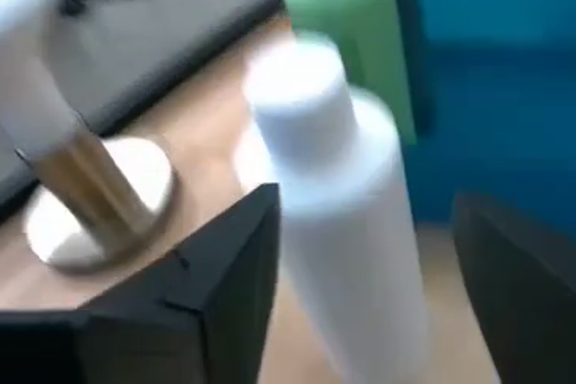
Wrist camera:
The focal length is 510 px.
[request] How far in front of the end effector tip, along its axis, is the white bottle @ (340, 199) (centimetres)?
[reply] 2.4
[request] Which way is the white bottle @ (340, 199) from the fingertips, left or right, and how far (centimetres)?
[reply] left by 0.5
